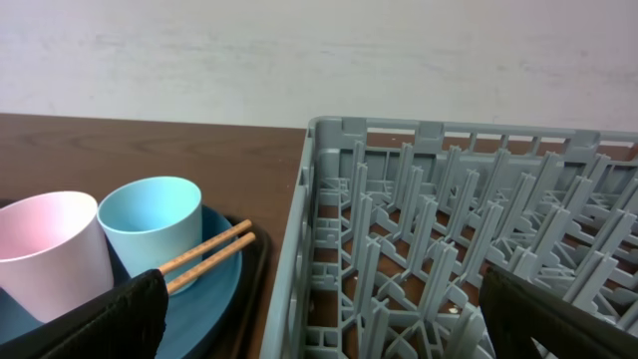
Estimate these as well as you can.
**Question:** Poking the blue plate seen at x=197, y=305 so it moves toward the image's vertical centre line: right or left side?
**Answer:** left

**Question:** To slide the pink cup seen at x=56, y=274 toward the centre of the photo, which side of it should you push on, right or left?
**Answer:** left

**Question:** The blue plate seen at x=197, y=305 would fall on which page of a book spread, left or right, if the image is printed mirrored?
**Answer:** right

